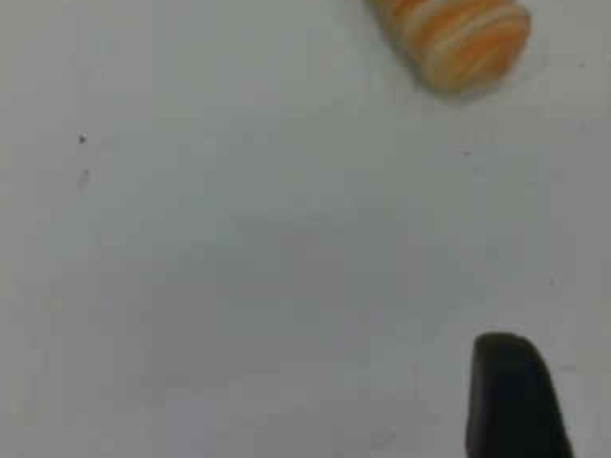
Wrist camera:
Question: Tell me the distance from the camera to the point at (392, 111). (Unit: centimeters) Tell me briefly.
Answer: Around 49.2 centimeters.

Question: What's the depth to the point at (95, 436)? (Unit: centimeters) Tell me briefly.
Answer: Around 43.7 centimeters.

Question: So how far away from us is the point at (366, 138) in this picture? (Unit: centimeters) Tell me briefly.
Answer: Somewhere near 48.7 centimeters.

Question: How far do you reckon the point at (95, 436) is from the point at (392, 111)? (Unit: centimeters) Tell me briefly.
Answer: Looks like 20.9 centimeters.

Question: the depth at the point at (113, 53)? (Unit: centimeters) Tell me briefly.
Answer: Somewhere near 52.0 centimeters.

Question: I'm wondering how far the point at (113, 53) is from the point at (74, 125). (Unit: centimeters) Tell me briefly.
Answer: Close to 4.6 centimeters.

